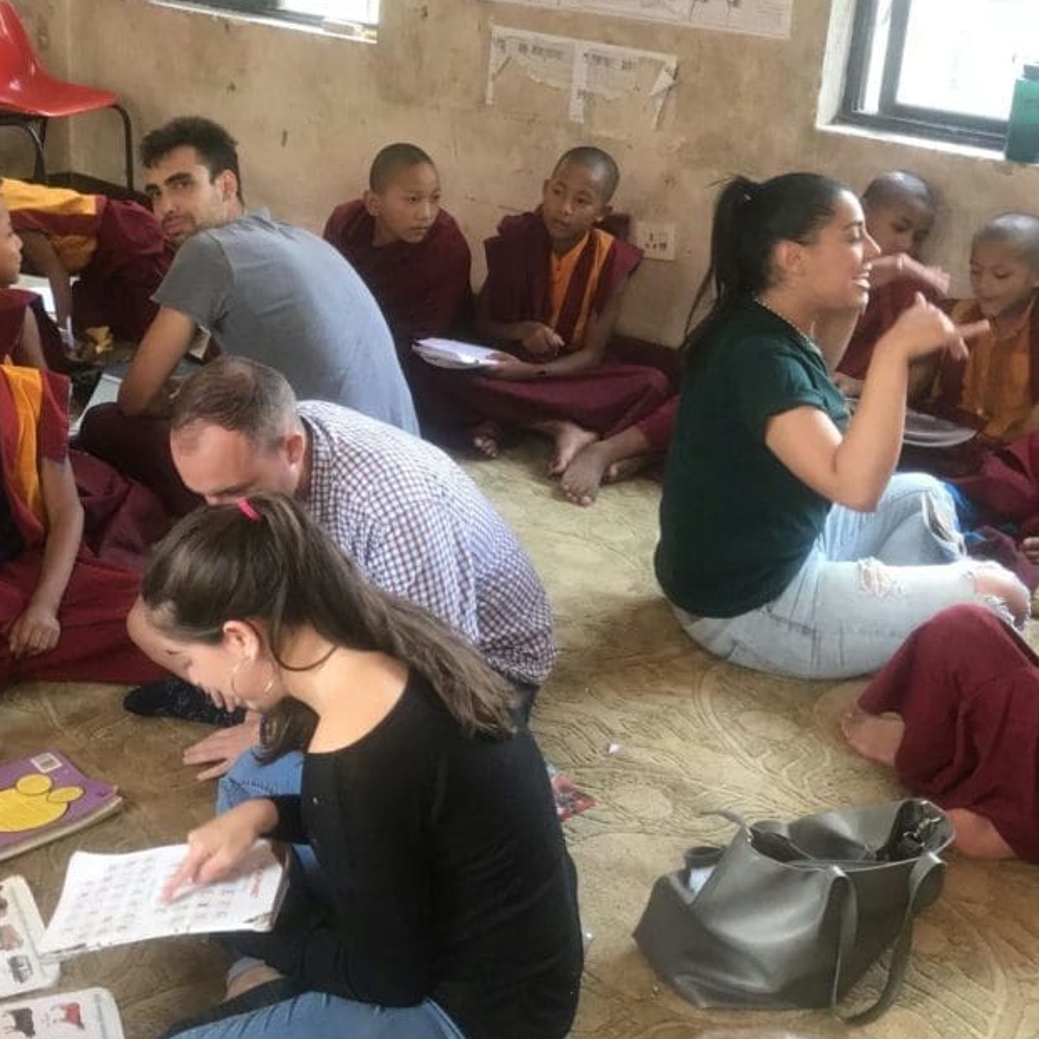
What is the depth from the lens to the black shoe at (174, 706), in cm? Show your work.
Opposite edges: (123, 704), (239, 719)
True span parallel to the image plane: about 22.5 cm
Apparent span = sqrt((239 - 123)^2 + (719 - 704)^2) = 117 px
Focal length: about 1550 px
Distance = focal length * true span / apparent span = 1550 * 22.5 / 117 = 298.1 cm
